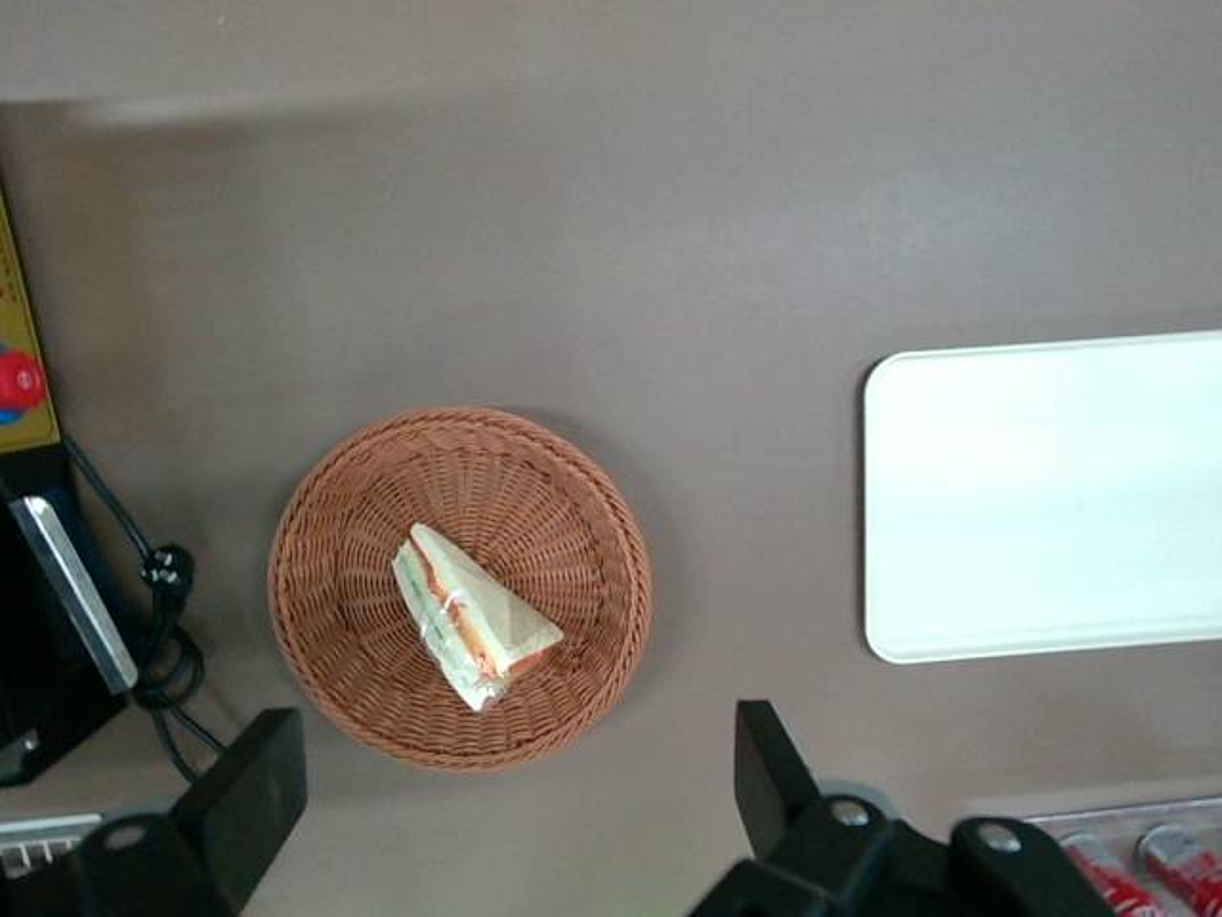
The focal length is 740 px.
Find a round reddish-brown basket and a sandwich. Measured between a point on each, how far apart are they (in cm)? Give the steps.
Round reddish-brown basket: pixel (335, 507), depth ≈ 58.5 cm
Sandwich: pixel (470, 619), depth ≈ 53.0 cm
Gap across the image ≈ 14.1 cm
Depth gap = 58.5 − 53.0 = 5.5 cm
Distance = √(gap across the image² + depth gap²) = √(14.1² + 5.5²) = 15.1 cm
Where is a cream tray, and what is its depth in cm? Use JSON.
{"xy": [1041, 499], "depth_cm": 62.1}
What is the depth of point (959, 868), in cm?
9.8
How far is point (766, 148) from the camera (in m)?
0.568
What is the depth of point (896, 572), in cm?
63.0
